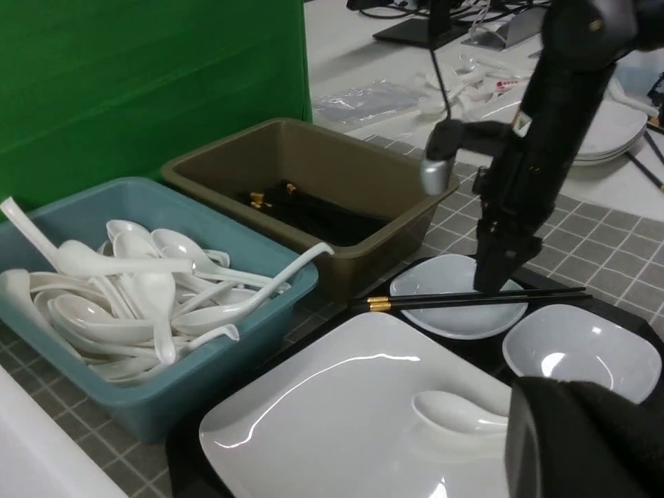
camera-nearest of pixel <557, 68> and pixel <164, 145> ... Pixel <557, 68>.
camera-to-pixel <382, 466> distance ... 19.4 inches.
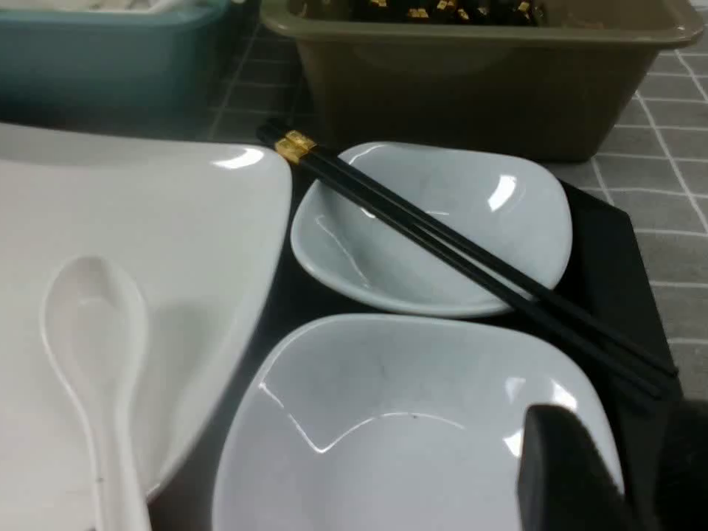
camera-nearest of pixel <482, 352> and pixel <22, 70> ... Pixel <482, 352>.
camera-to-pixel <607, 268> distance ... 12.0 inches.
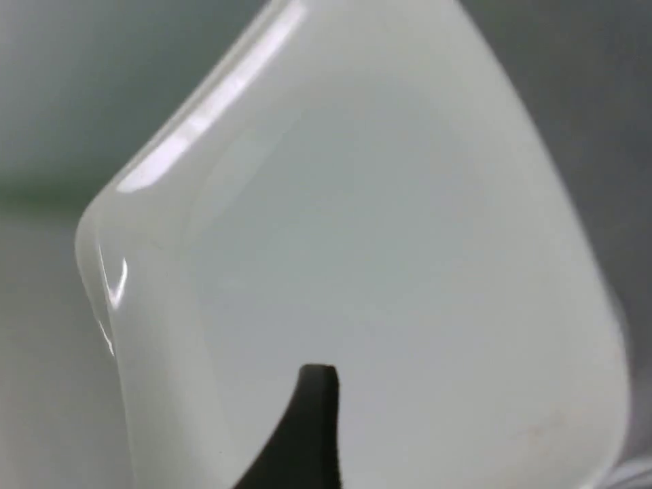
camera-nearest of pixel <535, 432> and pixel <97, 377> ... Pixel <535, 432>.
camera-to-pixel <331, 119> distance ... 11.6 inches.
